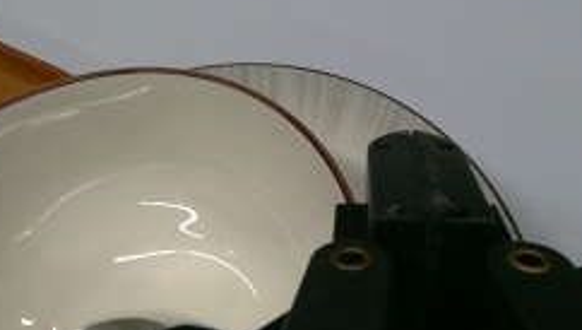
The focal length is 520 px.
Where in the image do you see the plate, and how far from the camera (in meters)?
(378,104), 0.185 meters

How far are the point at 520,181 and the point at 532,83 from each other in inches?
2.06

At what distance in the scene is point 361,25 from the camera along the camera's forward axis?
0.799 feet

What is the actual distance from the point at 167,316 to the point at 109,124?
5.8cm

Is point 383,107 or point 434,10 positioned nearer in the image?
point 383,107

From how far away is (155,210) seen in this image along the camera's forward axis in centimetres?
15.6

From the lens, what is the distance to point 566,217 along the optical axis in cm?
18.8

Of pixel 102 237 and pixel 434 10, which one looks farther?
pixel 434 10

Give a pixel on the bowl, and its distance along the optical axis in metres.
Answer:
(90,208), 0.154 metres

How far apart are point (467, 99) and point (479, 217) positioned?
15.4 cm

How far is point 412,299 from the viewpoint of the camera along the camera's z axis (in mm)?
79

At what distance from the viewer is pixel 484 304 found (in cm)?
7.2

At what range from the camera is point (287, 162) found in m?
0.133

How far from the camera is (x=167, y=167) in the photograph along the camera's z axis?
5.93 inches

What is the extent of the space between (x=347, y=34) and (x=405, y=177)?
0.163 metres

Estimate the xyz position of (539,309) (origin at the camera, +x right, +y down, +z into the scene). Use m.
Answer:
(0.029, 0.017, 0.060)

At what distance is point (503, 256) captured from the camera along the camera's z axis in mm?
70

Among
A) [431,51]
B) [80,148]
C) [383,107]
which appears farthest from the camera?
[431,51]

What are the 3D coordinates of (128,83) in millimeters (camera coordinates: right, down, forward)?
(-41, -21, 141)
